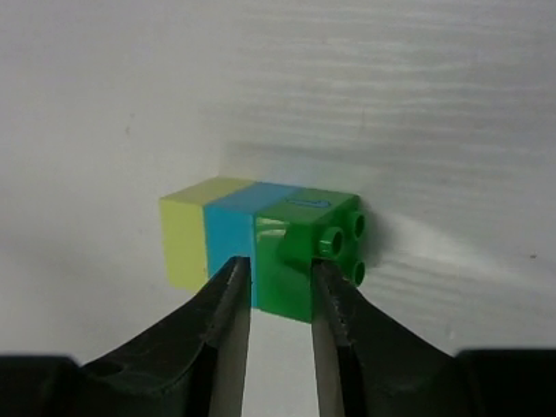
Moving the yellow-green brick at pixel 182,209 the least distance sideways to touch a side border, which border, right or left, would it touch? left
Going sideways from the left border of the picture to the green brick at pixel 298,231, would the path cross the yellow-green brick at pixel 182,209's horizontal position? yes
